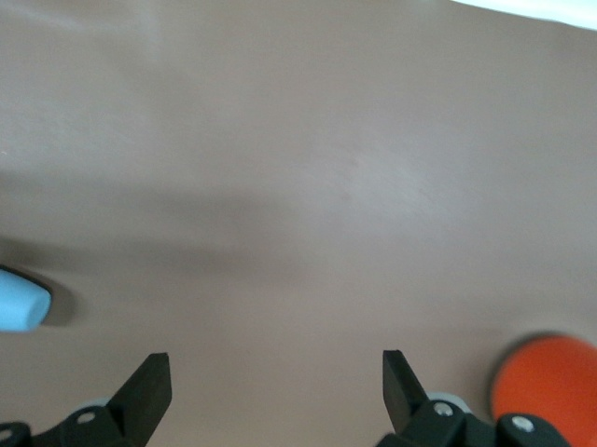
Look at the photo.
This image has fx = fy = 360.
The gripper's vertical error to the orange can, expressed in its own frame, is 6.4 inches down.
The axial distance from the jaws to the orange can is 10.0 inches.
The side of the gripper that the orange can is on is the right.
